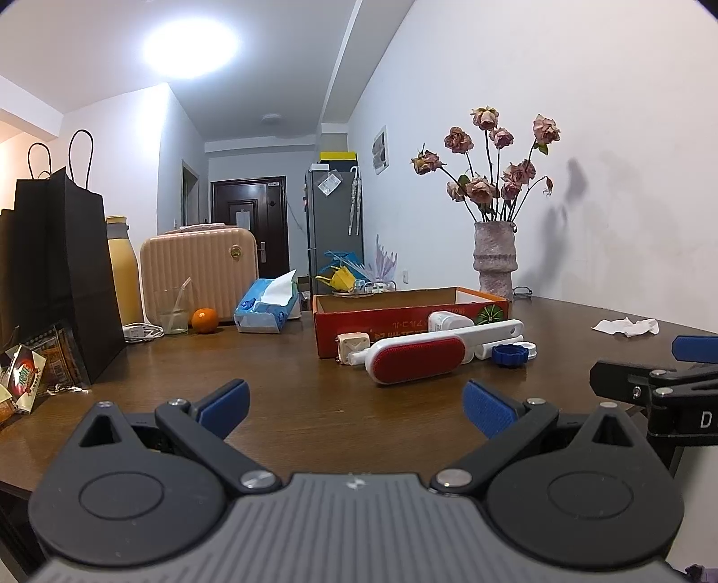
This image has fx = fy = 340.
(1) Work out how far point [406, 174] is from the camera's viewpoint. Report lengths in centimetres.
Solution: 211.1 centimetres.
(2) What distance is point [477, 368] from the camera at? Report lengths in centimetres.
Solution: 42.3 centimetres, roughly.
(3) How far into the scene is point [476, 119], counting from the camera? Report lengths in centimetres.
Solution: Somewhere near 76.3 centimetres.
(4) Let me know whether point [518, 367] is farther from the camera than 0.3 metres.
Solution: Yes.
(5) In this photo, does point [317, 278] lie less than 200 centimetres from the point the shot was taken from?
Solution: No.
